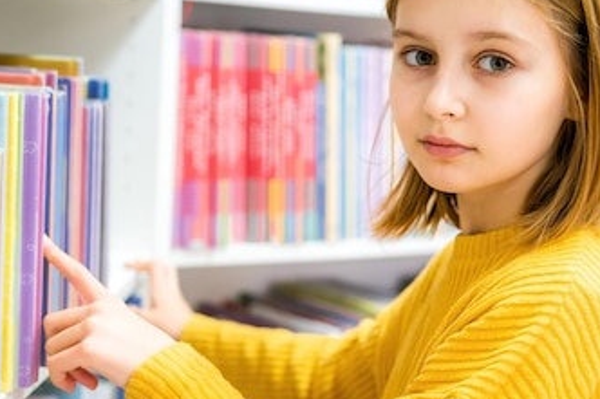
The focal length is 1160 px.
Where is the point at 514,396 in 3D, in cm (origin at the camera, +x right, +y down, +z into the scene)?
(17, 16, 94)

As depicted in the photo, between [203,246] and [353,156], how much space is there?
273 mm

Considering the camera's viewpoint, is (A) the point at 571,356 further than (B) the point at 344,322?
No

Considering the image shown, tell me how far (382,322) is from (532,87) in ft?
1.28

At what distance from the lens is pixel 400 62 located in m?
1.13

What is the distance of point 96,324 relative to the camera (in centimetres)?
102

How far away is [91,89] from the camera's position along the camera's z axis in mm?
1224

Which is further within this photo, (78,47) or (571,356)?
(78,47)

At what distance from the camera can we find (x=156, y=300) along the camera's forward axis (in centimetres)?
139

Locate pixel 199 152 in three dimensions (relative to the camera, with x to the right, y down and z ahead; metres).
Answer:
(-0.14, -0.06, 1.58)

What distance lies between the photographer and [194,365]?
1.03m

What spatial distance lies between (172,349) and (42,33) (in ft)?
1.80

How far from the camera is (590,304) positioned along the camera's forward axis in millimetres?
979

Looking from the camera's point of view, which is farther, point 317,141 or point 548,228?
point 317,141

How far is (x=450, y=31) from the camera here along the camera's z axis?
1062 millimetres

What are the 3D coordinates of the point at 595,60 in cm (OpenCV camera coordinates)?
(28, -13, 108)

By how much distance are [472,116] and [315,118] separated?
0.62 m

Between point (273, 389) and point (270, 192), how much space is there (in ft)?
1.19

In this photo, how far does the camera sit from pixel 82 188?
3.84 ft

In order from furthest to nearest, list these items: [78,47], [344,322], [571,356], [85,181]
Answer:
[344,322] → [78,47] → [85,181] → [571,356]

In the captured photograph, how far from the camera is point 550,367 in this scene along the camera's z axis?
95 cm

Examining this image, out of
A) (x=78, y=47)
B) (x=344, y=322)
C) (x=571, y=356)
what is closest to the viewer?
(x=571, y=356)

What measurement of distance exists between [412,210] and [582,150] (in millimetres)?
284
